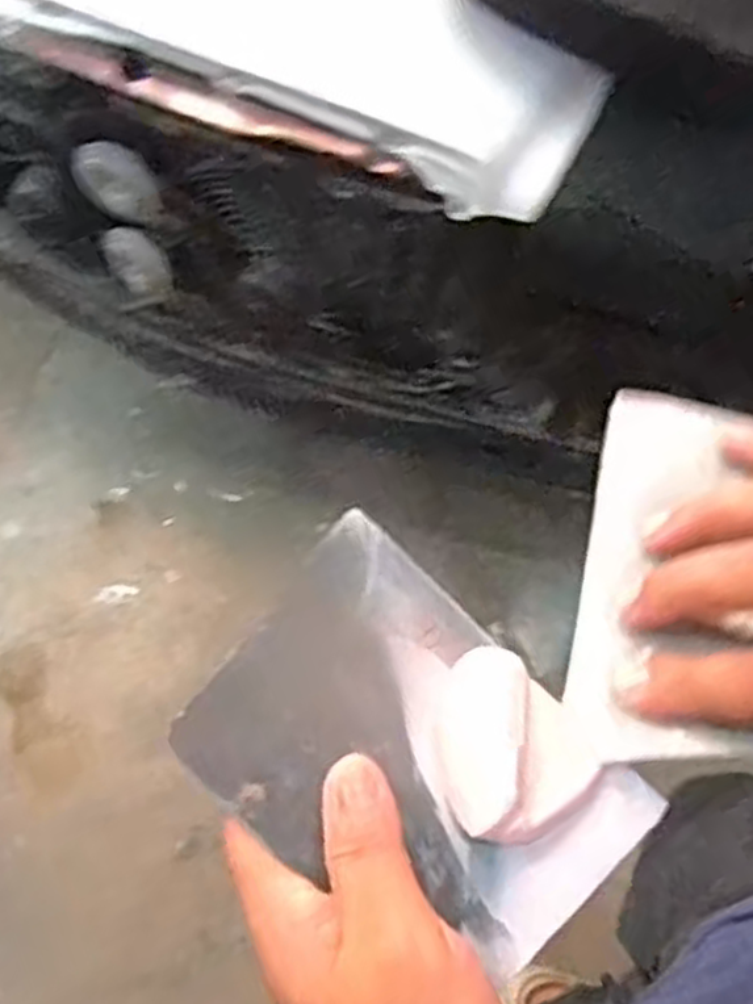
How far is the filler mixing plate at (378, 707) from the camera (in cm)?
32.3
